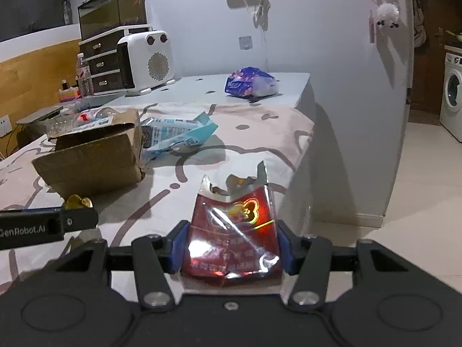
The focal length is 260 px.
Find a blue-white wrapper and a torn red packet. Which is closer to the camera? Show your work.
Blue-white wrapper: pixel (176, 134), depth ≈ 36.0 cm
Torn red packet: pixel (232, 219), depth ≈ 13.0 cm
Depths: 13.0 < 36.0
Closer to the camera: torn red packet
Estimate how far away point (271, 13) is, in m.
0.873
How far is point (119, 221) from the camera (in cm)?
24.9
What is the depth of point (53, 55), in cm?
106.5
